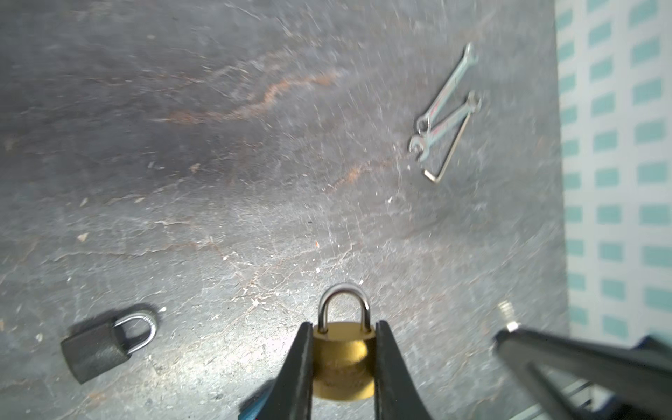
With only leftward moves allowed in the camera's view, which of the black padlock at (94, 350) or the brass padlock at (344, 342) should be moved to close the gap between them?
[A] the brass padlock
[B] the black padlock
A

When painting this scene from back to front, would the brass padlock at (344, 342) be painted after the black padlock at (94, 350)?
[A] no
[B] yes
B

With only the camera's flash as light, would the black padlock at (94, 350) receive less flash light than the brass padlock at (344, 342)?
[A] yes
[B] no
A

If the black padlock at (94, 350) were exchanged with the brass padlock at (344, 342), would the black padlock at (94, 350) have to travel leftward in the camera's view?
[A] yes
[B] no
B

